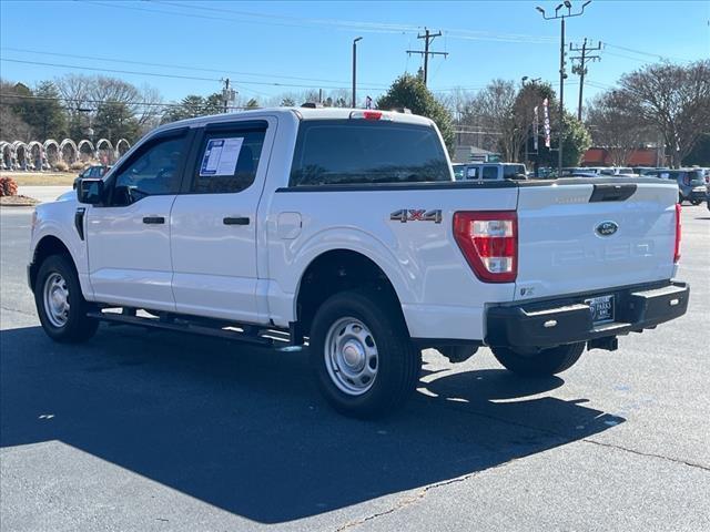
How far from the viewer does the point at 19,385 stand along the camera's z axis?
691 centimetres

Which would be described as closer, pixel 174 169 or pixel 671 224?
pixel 671 224

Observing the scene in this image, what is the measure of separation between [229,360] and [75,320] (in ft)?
5.53

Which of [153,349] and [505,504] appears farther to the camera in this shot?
[153,349]

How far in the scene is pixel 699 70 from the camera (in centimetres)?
5591

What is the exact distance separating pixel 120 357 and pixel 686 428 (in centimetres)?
508

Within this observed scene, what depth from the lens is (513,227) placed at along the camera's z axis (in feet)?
16.0

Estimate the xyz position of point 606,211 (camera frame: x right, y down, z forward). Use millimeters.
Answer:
(1631, -356, 5375)

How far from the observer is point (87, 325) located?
831 centimetres

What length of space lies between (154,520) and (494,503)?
1.74 metres

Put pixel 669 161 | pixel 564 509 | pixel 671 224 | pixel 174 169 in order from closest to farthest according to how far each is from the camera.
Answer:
pixel 564 509
pixel 671 224
pixel 174 169
pixel 669 161

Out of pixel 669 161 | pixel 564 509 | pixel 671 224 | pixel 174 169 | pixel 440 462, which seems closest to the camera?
pixel 564 509

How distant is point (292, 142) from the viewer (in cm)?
633

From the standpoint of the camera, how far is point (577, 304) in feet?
17.1

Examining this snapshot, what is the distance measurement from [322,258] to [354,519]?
2.23 metres

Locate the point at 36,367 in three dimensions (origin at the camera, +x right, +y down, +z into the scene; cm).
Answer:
(-290, 92, 752)

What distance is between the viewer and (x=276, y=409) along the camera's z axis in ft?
20.0

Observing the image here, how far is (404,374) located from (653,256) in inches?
77.3

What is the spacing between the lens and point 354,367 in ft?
18.9

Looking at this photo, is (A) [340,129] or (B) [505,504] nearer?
(B) [505,504]

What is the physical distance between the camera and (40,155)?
75625 mm

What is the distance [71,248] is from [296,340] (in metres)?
3.08

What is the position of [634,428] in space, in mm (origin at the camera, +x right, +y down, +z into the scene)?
(1841, 1073, 5465)
